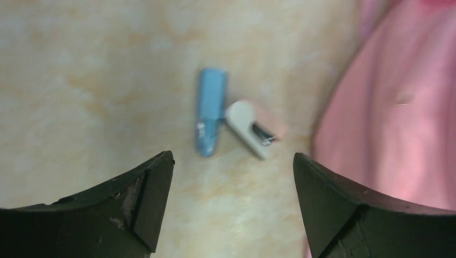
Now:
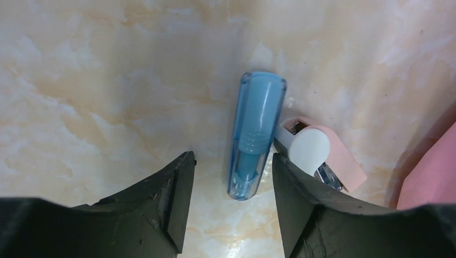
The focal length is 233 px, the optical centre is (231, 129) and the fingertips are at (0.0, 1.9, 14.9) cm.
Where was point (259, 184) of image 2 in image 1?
[218, 144]
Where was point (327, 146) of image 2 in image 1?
[252, 109]
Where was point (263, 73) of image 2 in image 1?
[213, 69]
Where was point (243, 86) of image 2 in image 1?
[201, 80]
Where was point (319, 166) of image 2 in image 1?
[250, 123]
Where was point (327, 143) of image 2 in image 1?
[252, 108]
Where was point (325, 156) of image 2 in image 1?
[252, 112]
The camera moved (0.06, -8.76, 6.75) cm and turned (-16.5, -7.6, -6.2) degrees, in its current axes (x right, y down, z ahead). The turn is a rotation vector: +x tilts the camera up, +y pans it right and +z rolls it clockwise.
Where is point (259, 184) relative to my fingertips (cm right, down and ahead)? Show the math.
Same point in image 1: (218, 144)
Lens distortion: small
Corrected for the turn = (218, 144) rotated by (16.5, 7.6, 6.2) degrees = (251, 76)
Shift in y = 76 - 184 = -108 px
Pixels from centre = 76 - 129 = -53 px
Depth = (focal length * move down - pixels from centre * move ahead) / shift = (233 * (-8.76) - (-53) * 6.75) / (-108) = (-2041.08 - (-357.75)) / (-108) = -1683.33 / (-108) = 15.6 cm
Right of the camera = (x - centre x) * depth / focal length = (259 - 231) * 15.6 / 233 = 1.9 cm
Down from the camera = (y - centre y) * depth / focal length = (184 - 129) * 15.6 / 233 = 3.7 cm
From the fingertips = (right, down, depth) - fingertips = (1.9, 3.7, 15.6) - (0.0, 1.9, 14.9) = (1.9, 1.8, 0.7) cm
Between the fingers? maybe
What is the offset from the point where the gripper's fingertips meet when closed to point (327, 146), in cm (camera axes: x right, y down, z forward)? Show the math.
Same point in image 1: (252, 109)
Lens distortion: small
Corrected for the turn = (252, 109) rotated by (16.5, 7.6, 6.2) degrees = (293, 41)
Shift in y = 41 - 146 = -105 px
Pixels from centre = 41 - 129 = -88 px
Depth = (focal length * move down - pixels from centre * move ahead) / shift = (233 * (-8.76) - (-88) * 6.75) / (-105) = (-2041.08 - (-594)) / (-105) = -1447.08 / (-105) = 13.8 cm
Right of the camera = (x - centre x) * depth / focal length = (327 - 231) * 13.8 / 233 = 5.7 cm
Down from the camera = (y - centre y) * depth / focal length = (146 - 129) * 13.8 / 233 = 1.0 cm
From the fingertips = (right, down, depth) - fingertips = (5.7, 1.0, 13.8) - (0.0, 1.9, 14.9) = (5.7, -0.9, -1.1) cm
Between the fingers? no
